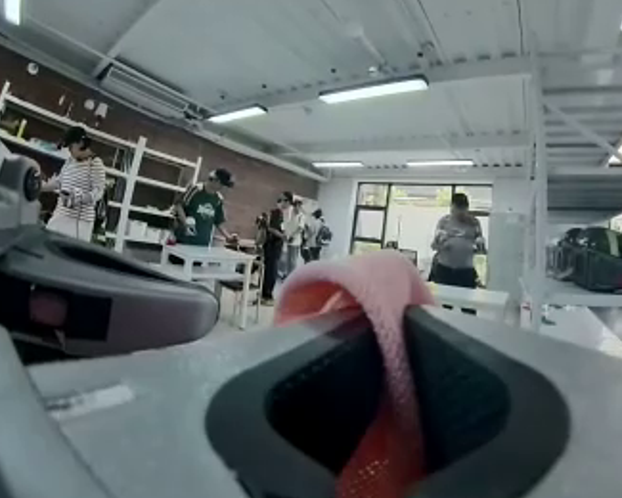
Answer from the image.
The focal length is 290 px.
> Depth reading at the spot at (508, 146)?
342 centimeters.
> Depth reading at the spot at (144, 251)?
434 centimeters.
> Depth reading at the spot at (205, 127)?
481 centimeters.
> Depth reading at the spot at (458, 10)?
145 centimeters.
